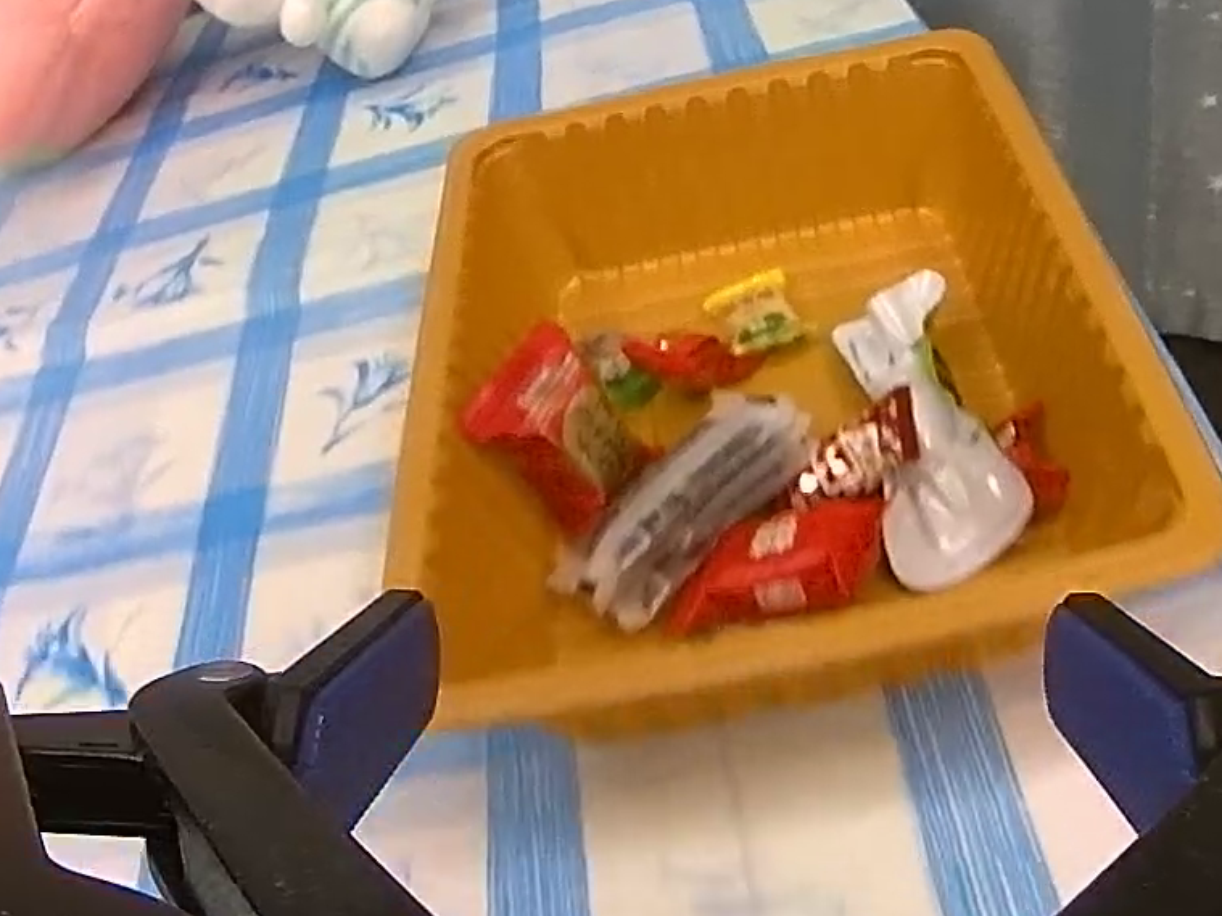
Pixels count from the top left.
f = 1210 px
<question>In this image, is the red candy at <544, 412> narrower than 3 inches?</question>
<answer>yes</answer>
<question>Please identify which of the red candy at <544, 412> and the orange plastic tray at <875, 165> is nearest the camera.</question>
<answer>The red candy sits closer.</answer>
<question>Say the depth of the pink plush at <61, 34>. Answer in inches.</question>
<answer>Approximately 24.3 inches.</answer>
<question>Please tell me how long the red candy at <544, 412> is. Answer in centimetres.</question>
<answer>Best guess, 5.3 centimetres.</answer>
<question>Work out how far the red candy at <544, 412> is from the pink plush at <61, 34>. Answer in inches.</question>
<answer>Looks like 18.4 inches.</answer>
